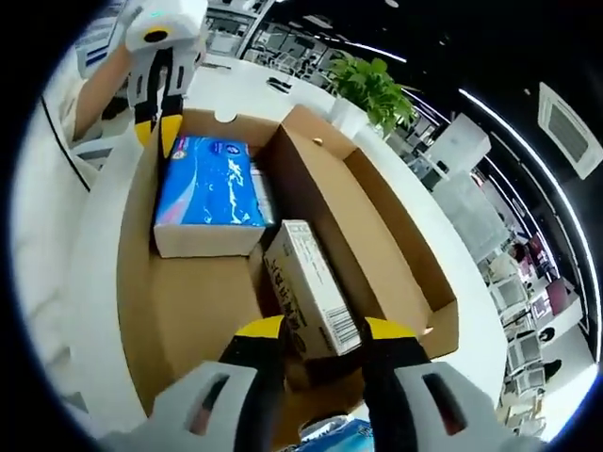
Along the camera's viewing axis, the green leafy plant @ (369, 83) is 0.51 m out.
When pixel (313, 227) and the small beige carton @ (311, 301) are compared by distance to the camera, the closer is the small beige carton @ (311, 301).
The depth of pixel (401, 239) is 0.27 m.
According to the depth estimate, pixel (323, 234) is 0.18 m from the camera.
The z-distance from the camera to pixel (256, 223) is 0.17 m.
